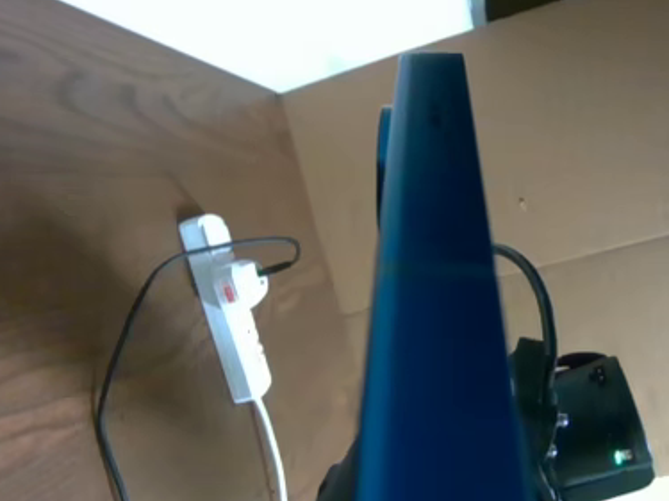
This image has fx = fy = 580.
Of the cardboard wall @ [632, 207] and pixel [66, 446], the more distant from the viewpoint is the cardboard wall @ [632, 207].
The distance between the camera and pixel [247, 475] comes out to 64.4 centimeters.
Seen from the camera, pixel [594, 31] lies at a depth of 87.2 centimeters.
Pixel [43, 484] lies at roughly 41.2 centimeters from the camera.
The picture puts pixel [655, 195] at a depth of 87.4 centimeters.
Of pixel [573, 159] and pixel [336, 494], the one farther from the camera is pixel [573, 159].
